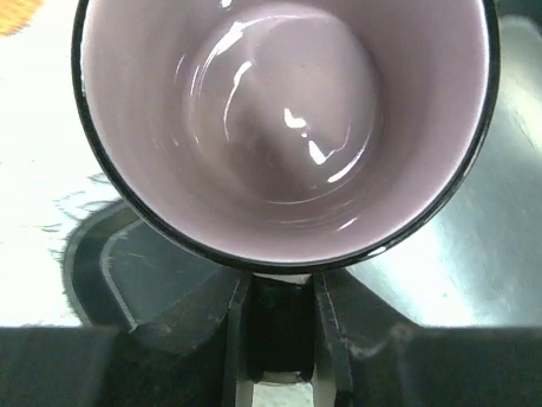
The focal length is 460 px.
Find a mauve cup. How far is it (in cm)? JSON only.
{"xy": [285, 59], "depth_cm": 14.3}
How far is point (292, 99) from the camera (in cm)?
14.4
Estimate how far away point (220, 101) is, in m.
0.14
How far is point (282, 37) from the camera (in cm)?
14.2
